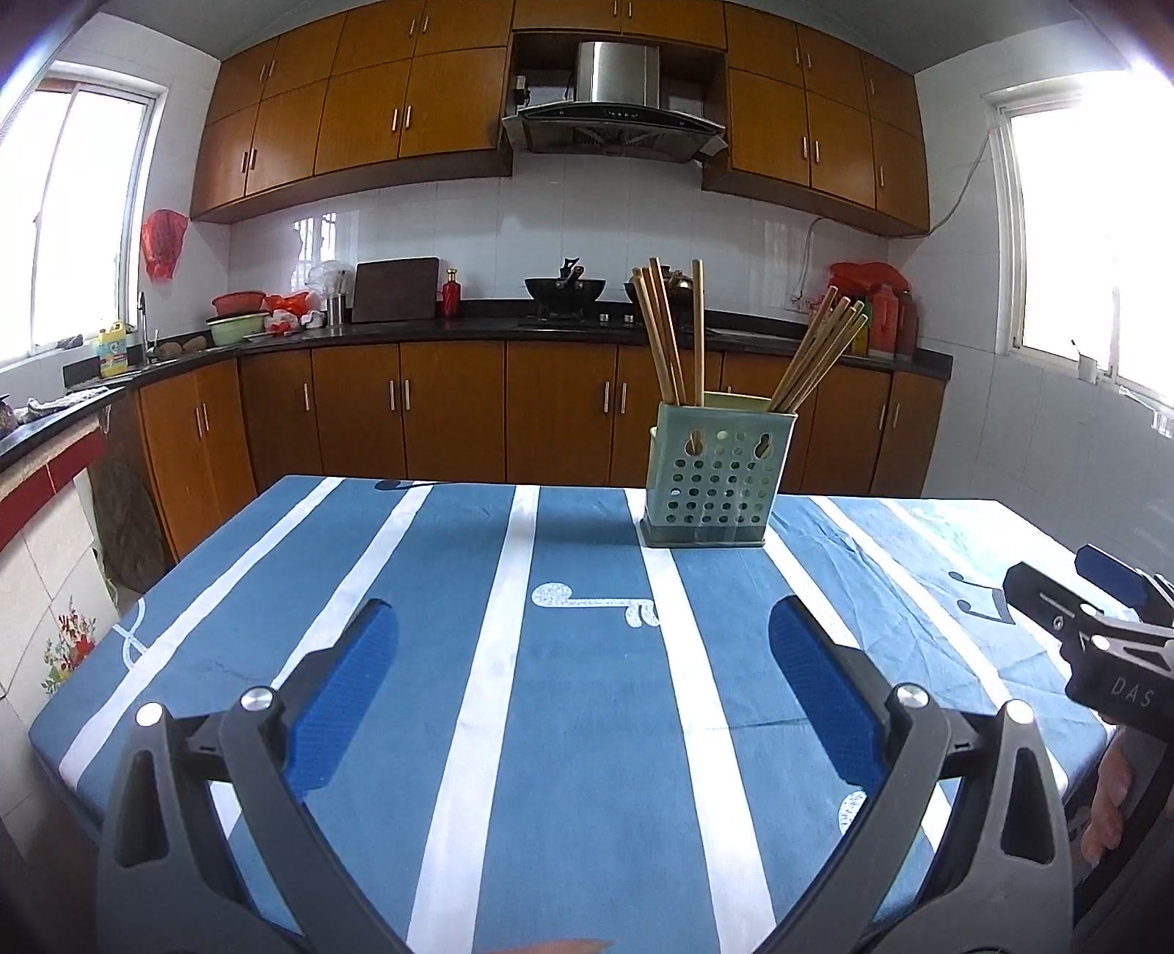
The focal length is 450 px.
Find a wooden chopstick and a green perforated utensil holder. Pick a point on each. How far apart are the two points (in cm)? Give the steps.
Wooden chopstick: at (654, 336), depth ≈ 33.7 cm
Green perforated utensil holder: at (715, 461), depth ≈ 41.0 cm
Gap across the image ≈ 11.7 cm
Depth gap = 41.0 - 33.7 = 7.3 cm
Total distance = sqrt(gap across the image^2 + depth gap^2) = sqrt(11.7^2 + 7.3^2) = 13.8 cm
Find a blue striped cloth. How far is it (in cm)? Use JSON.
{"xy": [585, 746], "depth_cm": 22.2}
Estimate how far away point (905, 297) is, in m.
1.654
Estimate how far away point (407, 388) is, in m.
1.504
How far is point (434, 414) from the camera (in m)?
1.548
